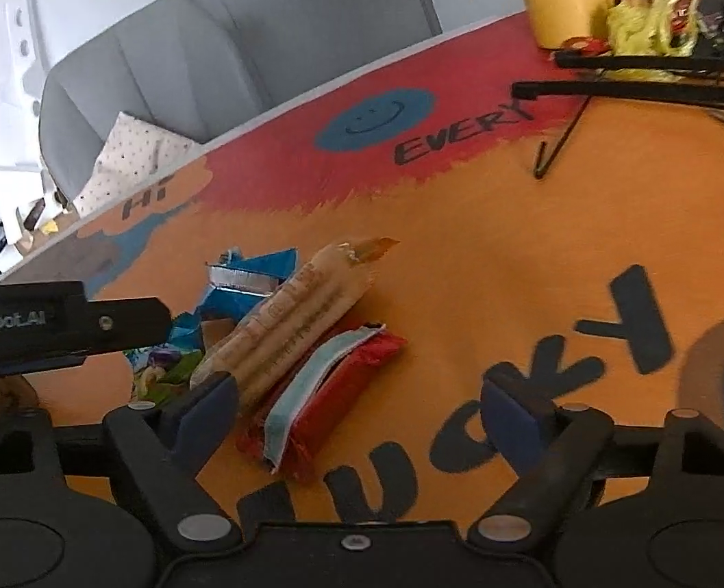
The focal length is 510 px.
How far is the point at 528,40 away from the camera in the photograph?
386mm

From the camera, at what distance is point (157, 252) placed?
34.7 cm

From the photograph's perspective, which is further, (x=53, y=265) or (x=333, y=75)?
(x=333, y=75)

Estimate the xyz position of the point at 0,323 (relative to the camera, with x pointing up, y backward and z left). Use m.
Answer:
(-0.009, -0.106, 0.091)

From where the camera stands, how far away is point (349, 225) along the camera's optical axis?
0.910 feet

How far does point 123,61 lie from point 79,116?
5.92 inches

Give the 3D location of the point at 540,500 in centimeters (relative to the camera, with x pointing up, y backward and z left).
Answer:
(-2.9, -6.4, -2.5)

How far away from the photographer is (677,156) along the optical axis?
216mm

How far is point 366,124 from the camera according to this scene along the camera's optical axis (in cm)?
36.8

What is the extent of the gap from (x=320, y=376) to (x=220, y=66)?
2.895ft

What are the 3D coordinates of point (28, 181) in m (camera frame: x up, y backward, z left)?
(0.380, -1.511, 1.191)

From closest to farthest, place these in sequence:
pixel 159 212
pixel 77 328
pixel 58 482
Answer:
pixel 58 482 → pixel 77 328 → pixel 159 212

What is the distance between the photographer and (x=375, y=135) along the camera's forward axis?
0.349 m

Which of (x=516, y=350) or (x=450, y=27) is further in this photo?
(x=450, y=27)

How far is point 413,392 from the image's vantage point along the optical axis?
0.185m

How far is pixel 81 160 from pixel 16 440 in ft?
3.422

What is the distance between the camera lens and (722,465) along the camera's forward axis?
6.9 cm

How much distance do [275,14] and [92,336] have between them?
184.8 cm

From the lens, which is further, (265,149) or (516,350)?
(265,149)

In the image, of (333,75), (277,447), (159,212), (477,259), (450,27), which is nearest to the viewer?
(277,447)

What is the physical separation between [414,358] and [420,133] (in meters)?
0.185

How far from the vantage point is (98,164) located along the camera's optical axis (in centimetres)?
92.5

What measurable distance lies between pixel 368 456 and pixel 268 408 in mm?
42
